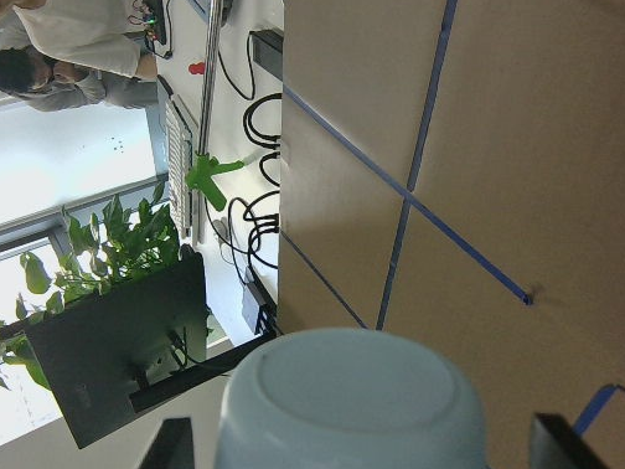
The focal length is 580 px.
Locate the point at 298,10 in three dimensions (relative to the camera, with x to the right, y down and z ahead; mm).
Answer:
(-15, -241, 618)

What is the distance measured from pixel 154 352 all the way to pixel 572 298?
0.898 m

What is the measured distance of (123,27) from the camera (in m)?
1.534

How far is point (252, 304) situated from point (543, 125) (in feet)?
3.025

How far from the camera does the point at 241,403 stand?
13.2 cm

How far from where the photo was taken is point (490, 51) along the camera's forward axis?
0.422 meters

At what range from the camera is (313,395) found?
128 mm

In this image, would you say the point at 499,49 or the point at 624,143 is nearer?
the point at 624,143

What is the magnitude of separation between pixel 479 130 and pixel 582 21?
12.1cm

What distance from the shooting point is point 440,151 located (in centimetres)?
50.7

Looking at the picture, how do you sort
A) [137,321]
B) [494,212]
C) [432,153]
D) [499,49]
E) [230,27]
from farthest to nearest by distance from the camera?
[137,321]
[230,27]
[432,153]
[494,212]
[499,49]

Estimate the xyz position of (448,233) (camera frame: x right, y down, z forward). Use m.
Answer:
(0.127, -0.001, 0.539)

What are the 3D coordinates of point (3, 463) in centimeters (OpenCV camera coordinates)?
(-129.0, 95.5, 242.0)

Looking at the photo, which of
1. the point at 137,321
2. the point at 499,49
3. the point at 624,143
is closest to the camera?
the point at 624,143

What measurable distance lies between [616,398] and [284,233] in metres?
0.520

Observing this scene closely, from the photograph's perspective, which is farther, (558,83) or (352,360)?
(558,83)

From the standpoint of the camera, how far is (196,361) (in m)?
1.270

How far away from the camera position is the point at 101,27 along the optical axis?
4.899 ft

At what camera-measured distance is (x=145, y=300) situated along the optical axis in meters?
1.033

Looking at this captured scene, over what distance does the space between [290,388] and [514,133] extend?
0.356 m

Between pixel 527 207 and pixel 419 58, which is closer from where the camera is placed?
pixel 527 207

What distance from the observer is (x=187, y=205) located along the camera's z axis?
1.414 metres

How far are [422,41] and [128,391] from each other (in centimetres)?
99.1
